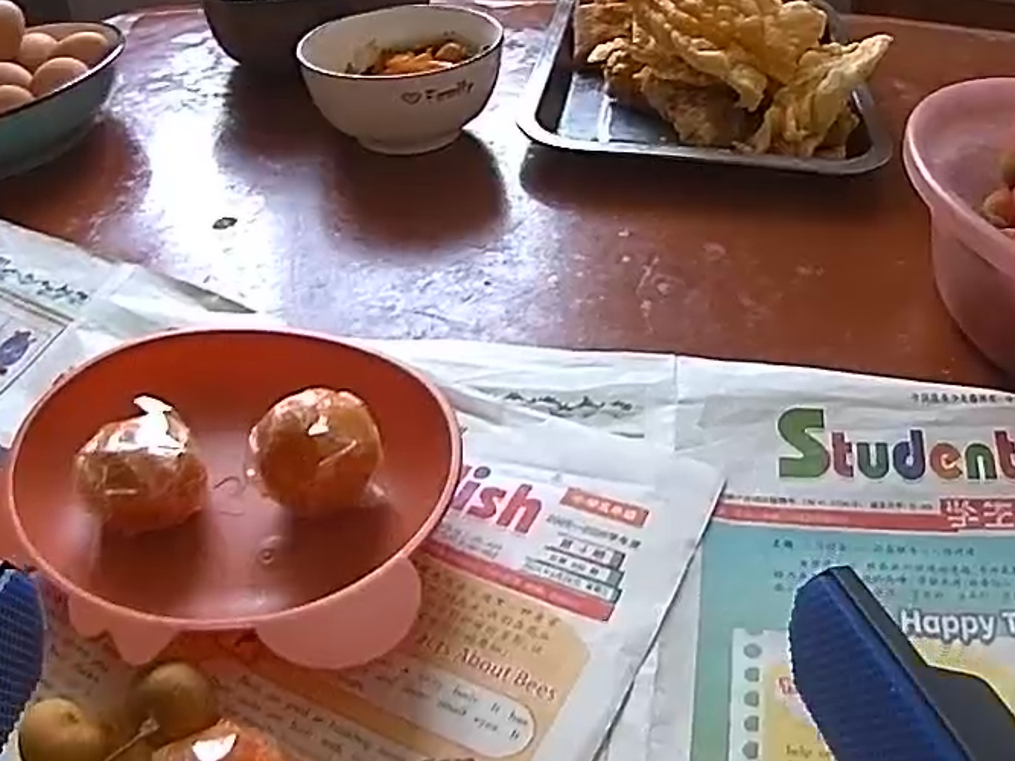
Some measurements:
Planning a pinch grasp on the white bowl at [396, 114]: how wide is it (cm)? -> 10.3 cm
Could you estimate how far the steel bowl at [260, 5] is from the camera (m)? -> 0.561 m
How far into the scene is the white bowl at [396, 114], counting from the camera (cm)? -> 48.3 cm
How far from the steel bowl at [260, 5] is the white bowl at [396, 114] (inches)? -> 5.8 in
